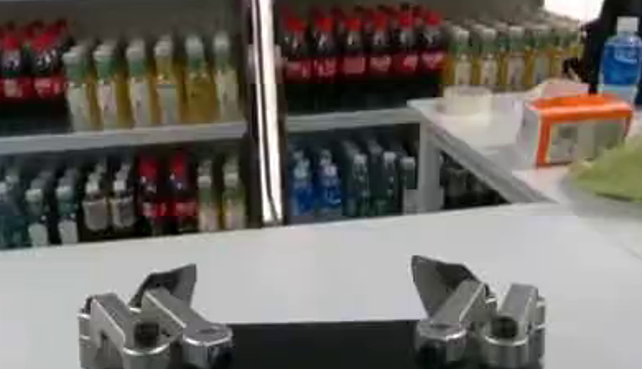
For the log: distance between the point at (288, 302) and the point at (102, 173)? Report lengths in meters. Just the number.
1.081
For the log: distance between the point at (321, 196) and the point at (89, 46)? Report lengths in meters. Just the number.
0.717
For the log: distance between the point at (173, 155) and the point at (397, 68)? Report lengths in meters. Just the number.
0.649
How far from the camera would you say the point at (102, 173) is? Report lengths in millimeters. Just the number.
1446
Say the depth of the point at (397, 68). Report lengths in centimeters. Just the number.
141.4
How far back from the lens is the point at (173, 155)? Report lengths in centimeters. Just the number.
148.6
